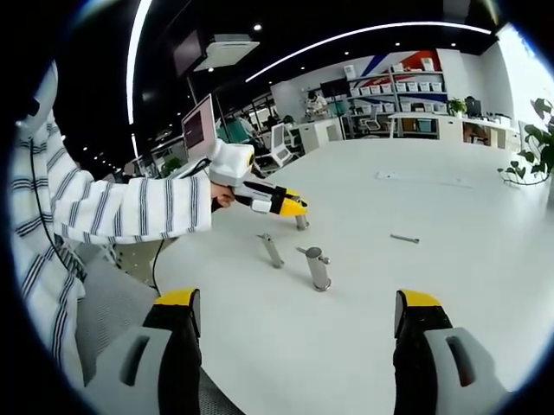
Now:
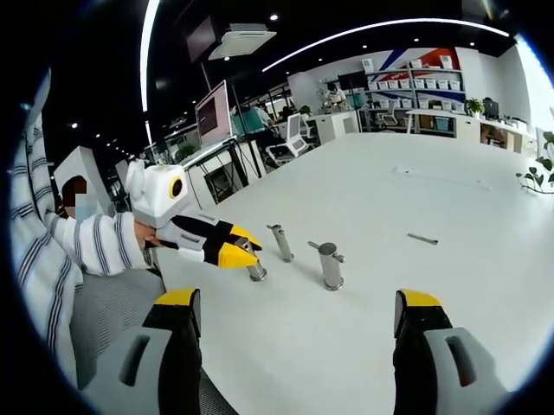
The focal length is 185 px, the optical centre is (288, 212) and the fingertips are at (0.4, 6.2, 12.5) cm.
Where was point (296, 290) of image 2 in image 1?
[287, 292]
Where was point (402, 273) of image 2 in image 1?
[387, 273]
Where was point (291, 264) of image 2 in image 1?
[281, 269]
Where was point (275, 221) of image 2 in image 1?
[264, 231]
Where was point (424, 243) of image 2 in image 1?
[406, 243]
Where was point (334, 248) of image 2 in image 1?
[319, 252]
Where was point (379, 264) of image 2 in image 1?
[364, 265]
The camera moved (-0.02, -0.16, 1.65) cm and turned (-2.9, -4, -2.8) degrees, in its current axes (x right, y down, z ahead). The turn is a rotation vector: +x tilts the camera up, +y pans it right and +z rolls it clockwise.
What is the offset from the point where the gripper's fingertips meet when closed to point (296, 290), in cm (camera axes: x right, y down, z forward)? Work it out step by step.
Match in image 1: (287, 292)
Lens distortion: small
Without the rotation = (287, 292) rotated by (2.9, 4, 2.8) degrees = (296, 281)
Shift in y = 281 - 290 = -9 px, too small to triangulate
Estimated depth ≈ 22.7 cm
Right of the camera ≈ 1.0 cm
Down from the camera ≈ 10.2 cm
Offset = (right, down, depth) - fingertips = (1.0, 10.2, 22.7) - (0.4, 6.2, 12.5) = (0.6, 4.0, 10.2) cm
Between the fingers? no
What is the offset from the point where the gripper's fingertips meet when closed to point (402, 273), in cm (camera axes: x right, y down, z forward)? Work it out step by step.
Match in image 1: (387, 273)
Lens distortion: too large to triangulate
Estimated depth ≈ 19.3 cm
Right of the camera ≈ 14.5 cm
Down from the camera ≈ 7.8 cm
Offset = (right, down, depth) - fingertips = (14.5, 7.8, 19.3) - (0.4, 6.2, 12.5) = (14.1, 1.6, 6.8) cm
Between the fingers? no
